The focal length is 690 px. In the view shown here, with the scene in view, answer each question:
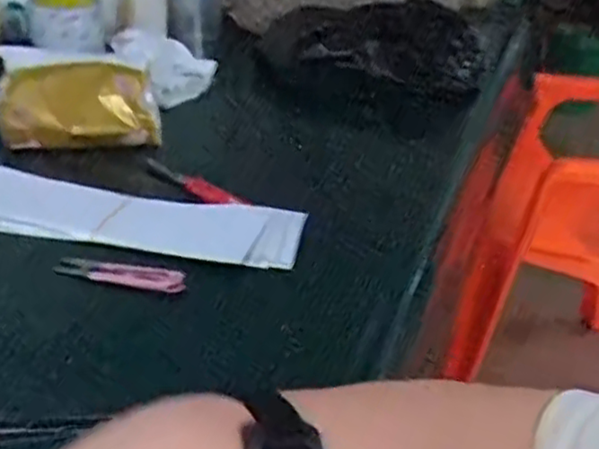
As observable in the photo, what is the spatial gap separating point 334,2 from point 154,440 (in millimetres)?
790

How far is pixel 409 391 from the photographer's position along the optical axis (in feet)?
1.131

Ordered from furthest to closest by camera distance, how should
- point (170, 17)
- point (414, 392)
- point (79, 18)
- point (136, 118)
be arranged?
1. point (170, 17)
2. point (79, 18)
3. point (136, 118)
4. point (414, 392)

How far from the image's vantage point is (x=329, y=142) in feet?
3.642

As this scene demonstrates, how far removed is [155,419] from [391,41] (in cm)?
75.2

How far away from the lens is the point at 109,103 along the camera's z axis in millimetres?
697

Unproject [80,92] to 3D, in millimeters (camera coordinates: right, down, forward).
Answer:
(-220, -133, 697)

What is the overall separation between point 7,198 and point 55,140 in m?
0.105

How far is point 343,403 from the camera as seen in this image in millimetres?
327

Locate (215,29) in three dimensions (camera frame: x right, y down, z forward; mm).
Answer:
(-133, -312, 1108)

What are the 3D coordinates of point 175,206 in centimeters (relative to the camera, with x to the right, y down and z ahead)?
(-10.6, -1.5, 59.6)

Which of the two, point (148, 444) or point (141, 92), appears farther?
point (141, 92)

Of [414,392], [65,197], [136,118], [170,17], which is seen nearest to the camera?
[414,392]

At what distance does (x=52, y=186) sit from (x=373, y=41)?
0.433m

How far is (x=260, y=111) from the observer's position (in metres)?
1.154

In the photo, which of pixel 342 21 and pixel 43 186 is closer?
pixel 43 186

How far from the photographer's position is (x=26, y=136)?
26.26 inches

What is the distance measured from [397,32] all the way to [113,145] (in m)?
0.414

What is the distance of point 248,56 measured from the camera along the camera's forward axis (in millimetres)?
1093

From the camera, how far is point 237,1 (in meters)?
1.091

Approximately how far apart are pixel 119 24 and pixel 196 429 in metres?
0.829

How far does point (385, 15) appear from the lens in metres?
0.907

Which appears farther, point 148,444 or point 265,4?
point 265,4
